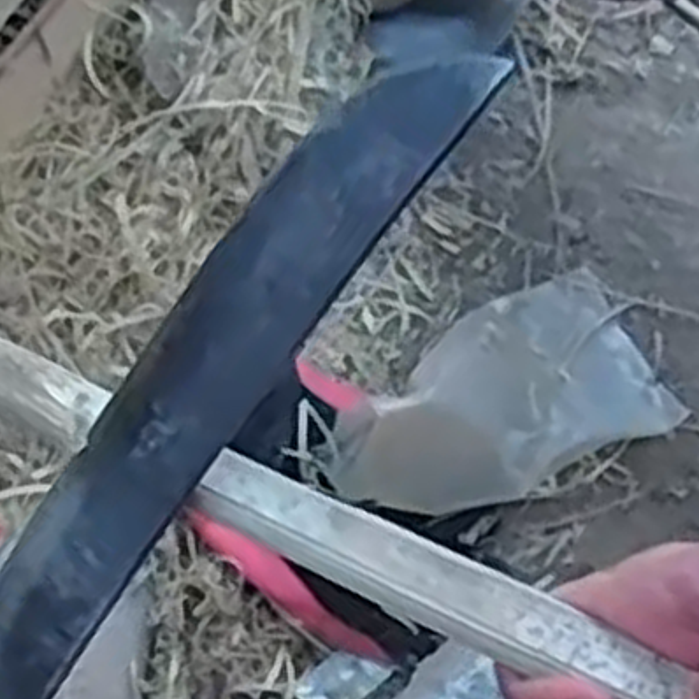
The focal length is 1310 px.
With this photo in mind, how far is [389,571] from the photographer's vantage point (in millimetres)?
328

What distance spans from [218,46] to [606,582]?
0.37m

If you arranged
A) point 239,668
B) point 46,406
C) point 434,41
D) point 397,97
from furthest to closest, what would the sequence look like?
point 434,41, point 239,668, point 46,406, point 397,97

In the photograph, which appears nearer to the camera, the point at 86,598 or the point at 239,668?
the point at 86,598

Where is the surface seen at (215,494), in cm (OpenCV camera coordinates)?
(-3.5, 3.8, 34.0)

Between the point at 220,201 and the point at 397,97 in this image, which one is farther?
the point at 220,201

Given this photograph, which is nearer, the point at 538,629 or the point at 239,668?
the point at 538,629

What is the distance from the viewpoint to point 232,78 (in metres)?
0.60

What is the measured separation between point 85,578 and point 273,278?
0.315 feet

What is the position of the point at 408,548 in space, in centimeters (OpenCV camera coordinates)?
(1.5, 5.1, 33.3)

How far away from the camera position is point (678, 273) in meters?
0.67

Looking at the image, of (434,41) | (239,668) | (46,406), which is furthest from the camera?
(434,41)

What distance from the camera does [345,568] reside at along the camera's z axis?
330 millimetres

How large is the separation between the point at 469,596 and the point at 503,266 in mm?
354

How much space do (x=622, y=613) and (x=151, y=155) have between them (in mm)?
365

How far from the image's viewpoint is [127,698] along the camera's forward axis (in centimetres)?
55.3

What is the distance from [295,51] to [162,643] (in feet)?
0.93

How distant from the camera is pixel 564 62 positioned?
71.3cm

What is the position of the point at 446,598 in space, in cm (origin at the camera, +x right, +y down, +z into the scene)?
(2.5, 6.2, 32.4)

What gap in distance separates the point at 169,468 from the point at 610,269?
15.20 inches

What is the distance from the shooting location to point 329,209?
31.4 centimetres

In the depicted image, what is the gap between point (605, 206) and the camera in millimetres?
679

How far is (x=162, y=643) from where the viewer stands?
56.3 cm
